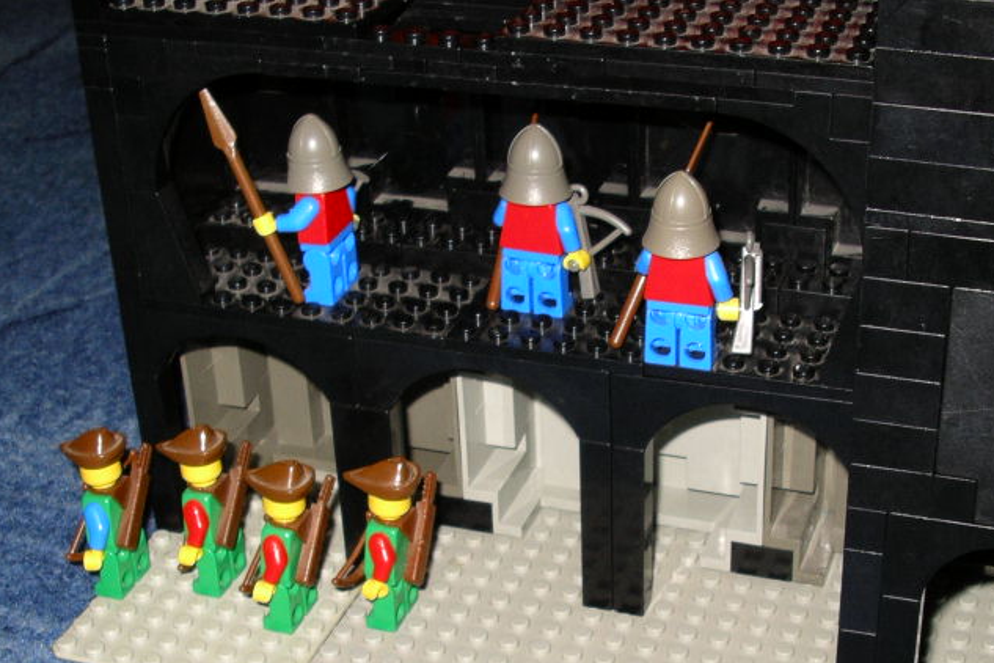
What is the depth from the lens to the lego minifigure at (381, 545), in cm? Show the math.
Edges: (396, 457), (377, 631)
Actual size across the line of sight ~ 4.3 cm
Apparent size = sqrt((396 - 377)**2 + (631 - 457)**2) = 175 px
Focal length ~ 1760 px
Distance = focal length * actual size / apparent size = 1760 * 4.3 / 175 = 43.2 cm
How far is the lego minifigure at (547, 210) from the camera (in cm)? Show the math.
Edges: (542, 125), (532, 317)
Actual size across the line of sight ~ 4.6 cm
Apparent size = sqrt((542 - 532)**2 + (317 - 125)**2) = 192 px
Distance = focal length * actual size / apparent size = 1760 * 4.6 / 192 = 42.2 cm
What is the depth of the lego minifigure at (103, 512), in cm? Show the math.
Edges: (103, 427), (103, 597)
Actual size across the line of sight ~ 4.3 cm
Apparent size = 597 - 427 = 170 px
Distance = focal length * actual size / apparent size = 1760 * 4.3 / 170 = 44.5 cm
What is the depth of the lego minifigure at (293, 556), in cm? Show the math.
Edges: (293, 459), (281, 633)
Actual size across the line of sight ~ 4.3 cm
Apparent size = sqrt((293 - 281)**2 + (633 - 459)**2) = 174 px
Distance = focal length * actual size / apparent size = 1760 * 4.3 / 174 = 43.5 cm
